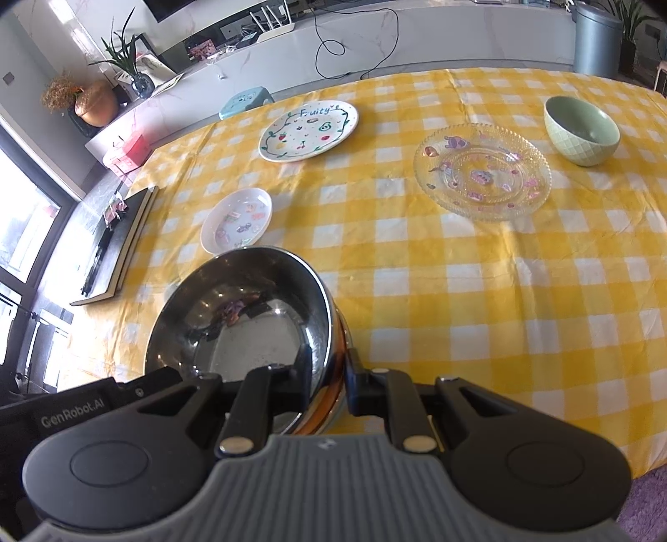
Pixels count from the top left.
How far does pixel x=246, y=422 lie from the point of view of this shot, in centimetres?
6.5 cm

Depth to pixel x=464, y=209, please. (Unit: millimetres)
266 mm

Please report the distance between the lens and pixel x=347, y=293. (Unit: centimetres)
27.2 cm

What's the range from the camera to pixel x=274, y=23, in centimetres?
117.4 cm

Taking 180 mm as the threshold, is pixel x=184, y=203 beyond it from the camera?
yes

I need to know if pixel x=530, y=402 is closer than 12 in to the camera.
yes

